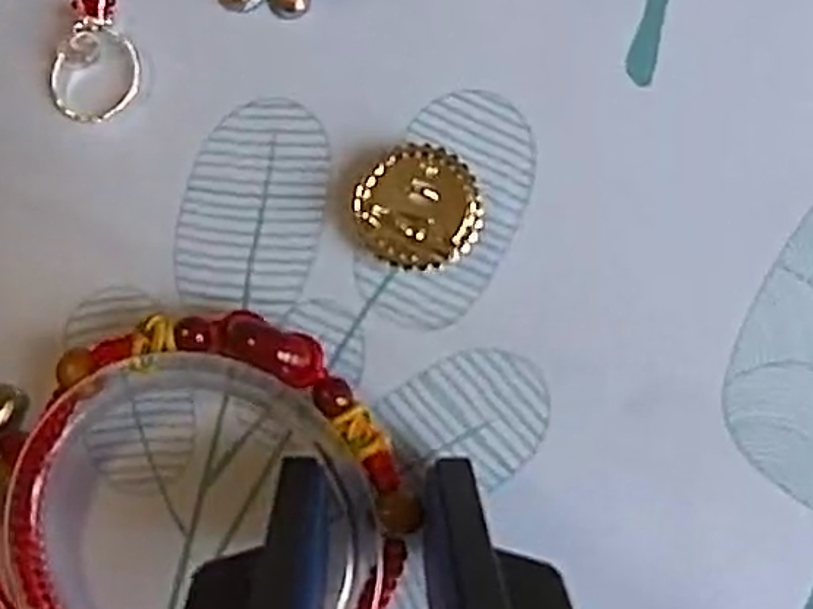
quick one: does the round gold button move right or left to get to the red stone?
left
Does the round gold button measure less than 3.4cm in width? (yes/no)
yes
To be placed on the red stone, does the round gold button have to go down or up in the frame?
up
